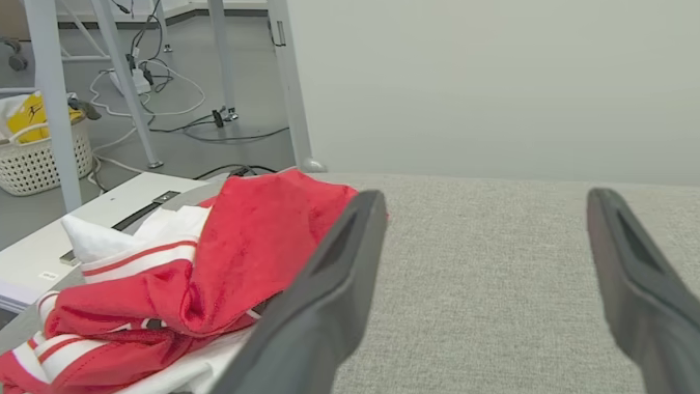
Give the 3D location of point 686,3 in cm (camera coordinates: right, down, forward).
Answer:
(38.8, -22.8, 51.3)

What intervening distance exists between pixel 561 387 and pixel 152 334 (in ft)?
0.702

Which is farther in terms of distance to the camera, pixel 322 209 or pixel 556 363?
pixel 322 209

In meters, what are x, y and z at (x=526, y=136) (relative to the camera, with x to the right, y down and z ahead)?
(0.243, -0.085, 0.671)

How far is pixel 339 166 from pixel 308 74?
149 mm

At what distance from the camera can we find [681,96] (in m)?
0.567

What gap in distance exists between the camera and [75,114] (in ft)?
4.570

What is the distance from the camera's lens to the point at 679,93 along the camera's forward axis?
0.566m

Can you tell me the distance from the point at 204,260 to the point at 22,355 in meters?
0.132

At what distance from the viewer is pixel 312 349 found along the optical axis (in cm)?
7.6

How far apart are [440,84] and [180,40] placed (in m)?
2.392

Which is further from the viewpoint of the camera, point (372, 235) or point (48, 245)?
point (48, 245)

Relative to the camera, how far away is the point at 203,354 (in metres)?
0.286

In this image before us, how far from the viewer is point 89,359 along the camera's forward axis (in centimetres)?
28.3

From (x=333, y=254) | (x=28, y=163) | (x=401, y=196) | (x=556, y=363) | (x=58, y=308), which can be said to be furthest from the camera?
(x=28, y=163)

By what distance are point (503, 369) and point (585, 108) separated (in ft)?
1.539

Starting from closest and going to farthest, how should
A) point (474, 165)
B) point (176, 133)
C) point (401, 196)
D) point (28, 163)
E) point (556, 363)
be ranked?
1. point (556, 363)
2. point (401, 196)
3. point (474, 165)
4. point (28, 163)
5. point (176, 133)

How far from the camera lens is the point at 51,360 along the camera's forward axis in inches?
11.13

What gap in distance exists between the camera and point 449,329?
300 mm

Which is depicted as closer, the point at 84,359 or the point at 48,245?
the point at 84,359

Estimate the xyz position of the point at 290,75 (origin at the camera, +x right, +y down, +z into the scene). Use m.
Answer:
(-0.082, -0.176, 0.753)

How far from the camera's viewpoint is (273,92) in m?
1.959

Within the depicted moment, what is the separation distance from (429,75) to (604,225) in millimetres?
619
